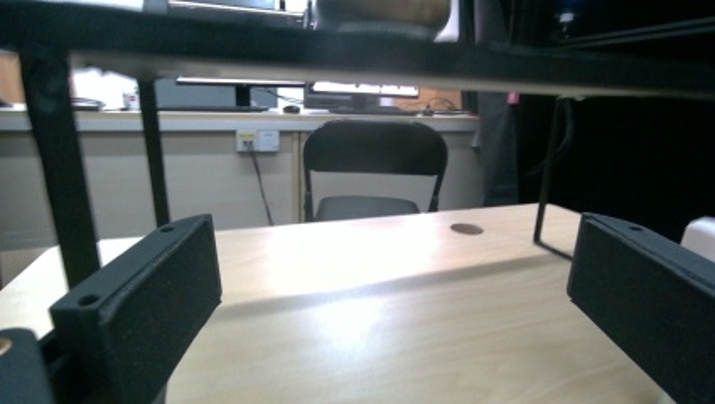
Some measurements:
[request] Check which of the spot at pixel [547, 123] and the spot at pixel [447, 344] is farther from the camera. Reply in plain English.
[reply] The spot at pixel [547, 123] is more distant.
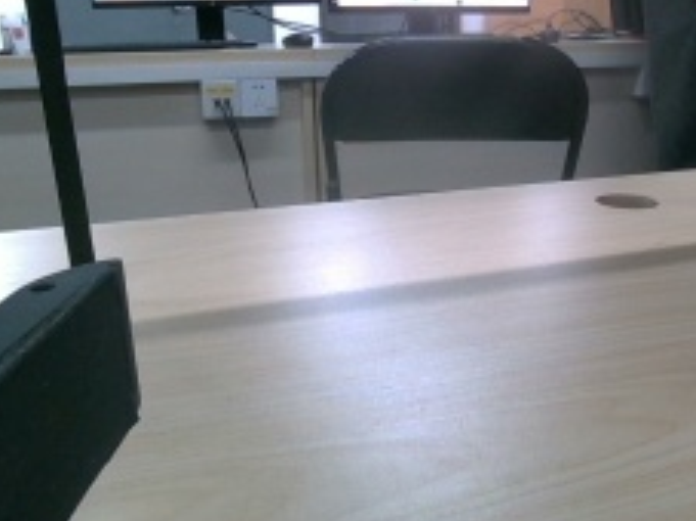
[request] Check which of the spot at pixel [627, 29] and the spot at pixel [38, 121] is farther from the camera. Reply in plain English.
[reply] The spot at pixel [627, 29] is more distant.
